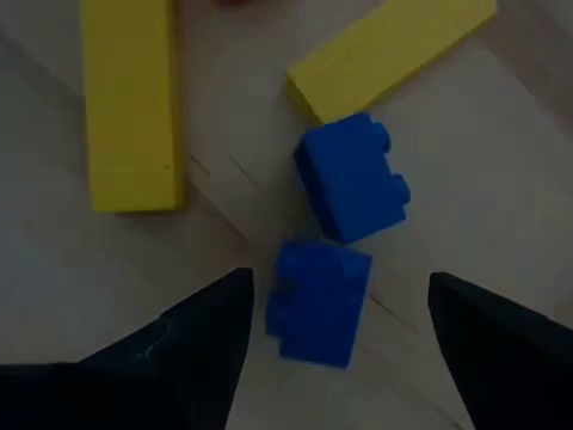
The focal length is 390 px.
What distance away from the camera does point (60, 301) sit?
0.131 meters

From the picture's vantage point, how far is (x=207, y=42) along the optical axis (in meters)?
0.133

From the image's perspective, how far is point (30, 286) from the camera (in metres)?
0.131

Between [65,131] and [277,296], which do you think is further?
[65,131]

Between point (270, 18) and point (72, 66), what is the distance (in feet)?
0.222

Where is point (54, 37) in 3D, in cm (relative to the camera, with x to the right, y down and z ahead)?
(-7.6, -5.8, 13.1)

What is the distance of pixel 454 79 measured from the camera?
0.138m

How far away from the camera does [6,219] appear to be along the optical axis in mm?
130

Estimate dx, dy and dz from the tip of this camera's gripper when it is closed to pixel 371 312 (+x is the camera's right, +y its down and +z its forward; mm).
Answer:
(13, 16, 29)

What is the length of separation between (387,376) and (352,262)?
6.0 centimetres

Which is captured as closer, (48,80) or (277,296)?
(277,296)

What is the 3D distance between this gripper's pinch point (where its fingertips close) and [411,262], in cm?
4.1

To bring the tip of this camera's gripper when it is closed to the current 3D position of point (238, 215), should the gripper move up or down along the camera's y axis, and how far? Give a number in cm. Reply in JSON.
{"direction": "up", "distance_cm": 1.9}

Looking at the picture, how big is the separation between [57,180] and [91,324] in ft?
0.159

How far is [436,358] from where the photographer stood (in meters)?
0.139

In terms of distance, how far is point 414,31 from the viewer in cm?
12.3

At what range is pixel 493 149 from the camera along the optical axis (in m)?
0.139

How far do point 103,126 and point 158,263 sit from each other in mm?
47

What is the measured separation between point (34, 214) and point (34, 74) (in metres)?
0.046

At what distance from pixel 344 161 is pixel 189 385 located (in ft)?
0.216

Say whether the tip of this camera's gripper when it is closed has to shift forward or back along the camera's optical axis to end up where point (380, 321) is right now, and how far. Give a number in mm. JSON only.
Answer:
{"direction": "forward", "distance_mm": 29}

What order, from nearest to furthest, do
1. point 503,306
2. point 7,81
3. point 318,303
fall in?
point 503,306
point 318,303
point 7,81

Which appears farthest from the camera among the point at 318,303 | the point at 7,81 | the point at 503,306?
the point at 7,81

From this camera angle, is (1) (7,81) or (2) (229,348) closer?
(2) (229,348)

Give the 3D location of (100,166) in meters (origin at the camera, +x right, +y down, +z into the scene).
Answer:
(-0.054, -0.014, 0.117)

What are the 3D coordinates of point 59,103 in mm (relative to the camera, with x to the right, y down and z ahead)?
(-74, -37, 131)

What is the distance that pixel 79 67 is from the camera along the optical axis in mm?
131
